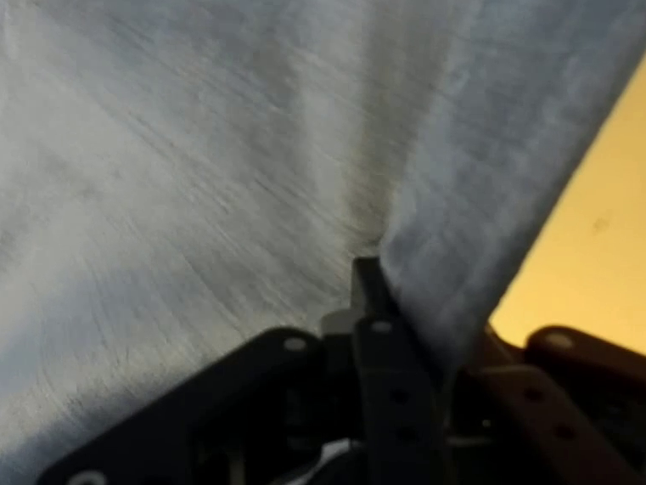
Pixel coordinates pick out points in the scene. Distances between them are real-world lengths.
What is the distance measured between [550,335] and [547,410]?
33mm

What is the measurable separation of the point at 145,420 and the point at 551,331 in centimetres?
8.0

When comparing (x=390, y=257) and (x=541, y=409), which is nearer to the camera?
(x=541, y=409)

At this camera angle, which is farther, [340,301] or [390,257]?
[340,301]

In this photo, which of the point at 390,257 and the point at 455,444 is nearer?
the point at 455,444

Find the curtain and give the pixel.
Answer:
[165,130]

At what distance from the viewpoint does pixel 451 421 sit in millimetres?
116

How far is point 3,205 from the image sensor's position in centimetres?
28.1

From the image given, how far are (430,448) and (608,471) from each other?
2.2 cm

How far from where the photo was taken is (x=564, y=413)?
3.81 inches

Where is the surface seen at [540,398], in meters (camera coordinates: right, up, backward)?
(0.033, -0.024, -0.100)

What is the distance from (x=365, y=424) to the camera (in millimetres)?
92

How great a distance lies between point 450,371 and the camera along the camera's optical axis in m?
0.119

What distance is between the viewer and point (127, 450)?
90mm

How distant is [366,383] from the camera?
0.102m

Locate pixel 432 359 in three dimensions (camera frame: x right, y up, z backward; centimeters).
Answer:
(2.1, -2.3, -12.4)

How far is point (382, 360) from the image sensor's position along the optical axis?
0.367 feet

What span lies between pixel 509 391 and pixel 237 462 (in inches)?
1.81
